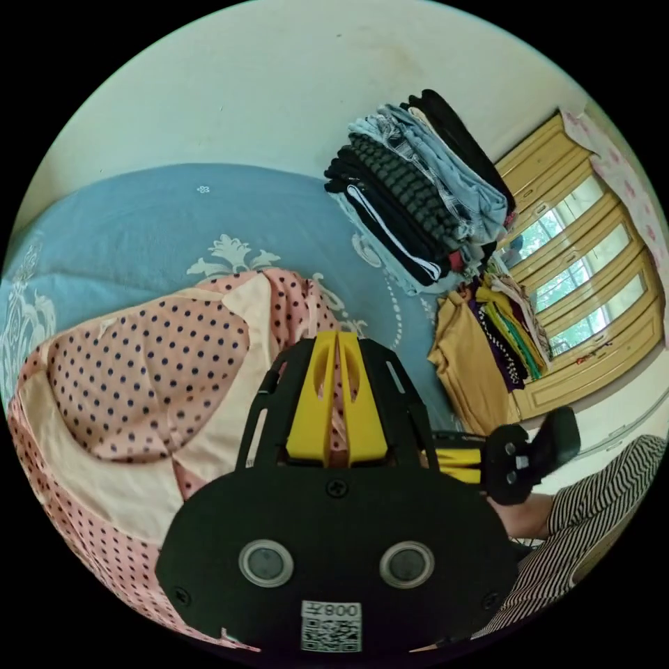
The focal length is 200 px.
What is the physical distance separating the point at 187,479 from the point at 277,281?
236mm

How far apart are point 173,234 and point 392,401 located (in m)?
0.351

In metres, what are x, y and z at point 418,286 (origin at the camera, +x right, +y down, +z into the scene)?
(0.208, -0.137, 0.461)

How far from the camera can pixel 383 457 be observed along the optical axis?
0.201 feet

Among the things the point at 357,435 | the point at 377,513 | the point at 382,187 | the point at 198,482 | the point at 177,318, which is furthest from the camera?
the point at 382,187

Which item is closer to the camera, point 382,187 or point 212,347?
point 212,347

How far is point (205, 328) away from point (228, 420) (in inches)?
4.23

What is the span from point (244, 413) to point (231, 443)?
33 mm

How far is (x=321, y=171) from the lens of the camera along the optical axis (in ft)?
1.654

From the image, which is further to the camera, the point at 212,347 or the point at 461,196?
the point at 461,196

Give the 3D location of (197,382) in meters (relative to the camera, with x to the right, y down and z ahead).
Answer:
(-0.147, 0.045, 0.174)

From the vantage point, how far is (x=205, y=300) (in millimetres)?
204

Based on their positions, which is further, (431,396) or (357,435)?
(431,396)

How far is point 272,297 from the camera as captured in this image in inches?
8.51

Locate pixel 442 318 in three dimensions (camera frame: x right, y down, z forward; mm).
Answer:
(291, -58, 491)

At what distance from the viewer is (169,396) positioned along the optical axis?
15.1 centimetres

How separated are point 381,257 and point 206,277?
42.1 cm

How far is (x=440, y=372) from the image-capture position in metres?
0.372

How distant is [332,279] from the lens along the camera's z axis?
35.1 centimetres

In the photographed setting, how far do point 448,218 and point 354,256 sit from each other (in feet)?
0.779

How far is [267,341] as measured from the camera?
198 millimetres

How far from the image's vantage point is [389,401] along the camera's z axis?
78 millimetres

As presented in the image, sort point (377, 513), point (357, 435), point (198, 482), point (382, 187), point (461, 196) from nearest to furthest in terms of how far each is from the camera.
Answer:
point (377, 513), point (357, 435), point (198, 482), point (461, 196), point (382, 187)
